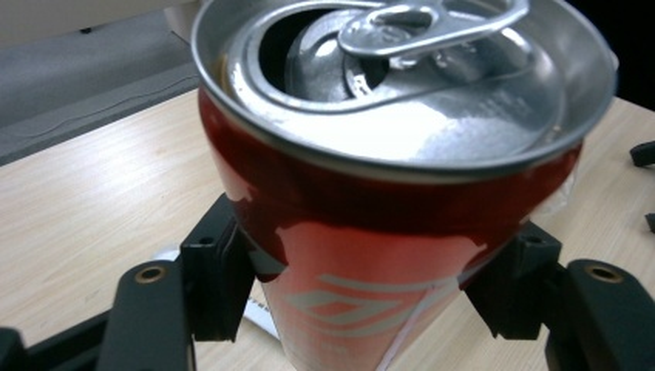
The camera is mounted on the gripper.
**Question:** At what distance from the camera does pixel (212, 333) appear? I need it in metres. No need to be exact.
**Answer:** 0.08 metres.

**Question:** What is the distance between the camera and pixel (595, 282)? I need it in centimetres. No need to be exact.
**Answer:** 6 centimetres.

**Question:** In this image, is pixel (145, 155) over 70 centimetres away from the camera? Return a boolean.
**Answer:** False

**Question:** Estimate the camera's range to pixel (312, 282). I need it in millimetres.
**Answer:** 66 millimetres.

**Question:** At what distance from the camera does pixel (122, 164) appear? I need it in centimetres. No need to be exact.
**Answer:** 35 centimetres.

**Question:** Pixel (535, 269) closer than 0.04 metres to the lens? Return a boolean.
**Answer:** False

